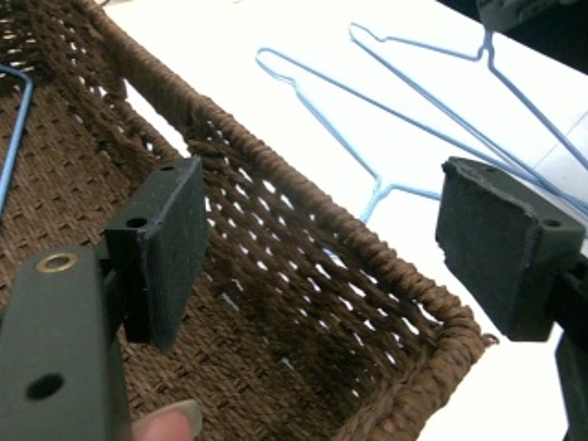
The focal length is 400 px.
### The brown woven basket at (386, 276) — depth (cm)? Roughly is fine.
About 13 cm from the camera.

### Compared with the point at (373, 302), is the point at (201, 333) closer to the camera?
No.

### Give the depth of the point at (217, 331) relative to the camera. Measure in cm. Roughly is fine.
About 22 cm.

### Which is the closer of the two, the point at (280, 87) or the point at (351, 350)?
Should be the point at (351, 350).

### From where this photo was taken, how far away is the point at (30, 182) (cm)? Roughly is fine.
Close to 27 cm.

